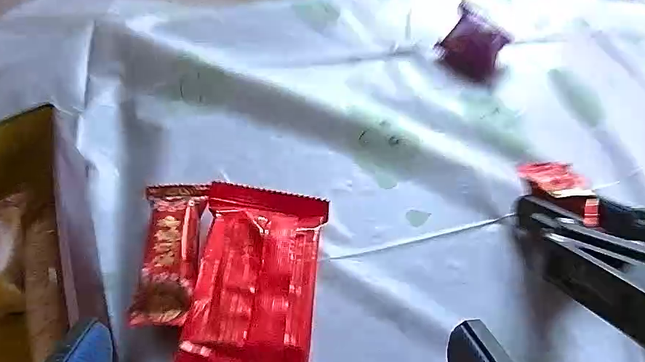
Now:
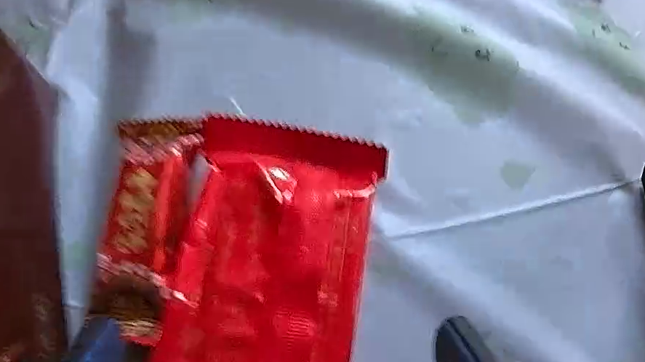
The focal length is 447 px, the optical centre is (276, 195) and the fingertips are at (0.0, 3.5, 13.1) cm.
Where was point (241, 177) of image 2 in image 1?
[235, 220]
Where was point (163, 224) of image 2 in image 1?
[185, 249]
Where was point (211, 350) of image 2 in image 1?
[222, 323]
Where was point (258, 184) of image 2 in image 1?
[247, 225]
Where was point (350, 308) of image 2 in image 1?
[309, 296]
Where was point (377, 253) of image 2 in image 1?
[324, 267]
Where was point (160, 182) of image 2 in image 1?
[182, 224]
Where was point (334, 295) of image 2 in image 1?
[299, 287]
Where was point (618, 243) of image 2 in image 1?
[495, 256]
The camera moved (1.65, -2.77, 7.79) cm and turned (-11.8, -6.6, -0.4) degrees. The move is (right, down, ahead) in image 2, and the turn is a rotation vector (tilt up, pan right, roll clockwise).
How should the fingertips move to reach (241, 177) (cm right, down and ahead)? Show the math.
Match in image 1: (235, 220)
Lens distortion: small
Corrected for the turn = (235, 220) rotated by (11.8, 6.6, 0.4) degrees = (287, 127)
Shift in y = 127 − 177 = -50 px
Pixels from centre = 127 − 195 = -68 px
Depth = (focal length × move down − pixels from centre × move ahead) ÷ shift = (447 × (-2.77) − (-68) × 7.79) ÷ (-50) = (-1238.19 − (-529.72)) ÷ (-50) = -708.47 ÷ (-50) = 14.2 cm
Right of the camera = (x − centre x) × depth ÷ focal length = (241 − 276) × 14.2 ÷ 447 = -1.1 cm
Down from the camera = (y − centre y) × depth ÷ focal length = (177 − 195) × 14.2 ÷ 447 = -0.6 cm
Offset = (right, down, depth) − fingertips = (-1.1, -0.6, 14.2) − (0.0, 3.5, 13.1) = (-1.1, -4.1, 1.1) cm
Would closing now pinch that exact spot? no
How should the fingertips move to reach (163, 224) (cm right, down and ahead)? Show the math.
Match in image 1: (185, 249)
Lens distortion: small
Corrected for the turn = (185, 249) rotated by (11.8, 6.6, 0.4) degrees = (238, 156)
Shift in x = 238 − 163 = 75 px
Pixels from centre = 238 − 276 = -38 px
Depth = (focal length × move right − pixels from centre × move ahead) ÷ shift = (447 × 1.65 − (-38) × 7.79) ÷ 75 = (737.55 − (-296.02)) ÷ 75 = 1033.57 ÷ 75 = 13.8 cm
Right of the camera = (x − centre x) × depth ÷ focal length = (163 − 276) × 13.8 ÷ 447 = -3.5 cm
Down from the camera = (y − centre y) × depth ÷ focal length = (224 − 195) × 13.8 ÷ 447 = 0.9 cm
Offset = (right, down, depth) − fingertips = (-3.5, 0.9, 13.8) − (0.0, 3.5, 13.1) = (-3.5, -2.6, 0.7) cm
Would closing now pinch that exact spot? no
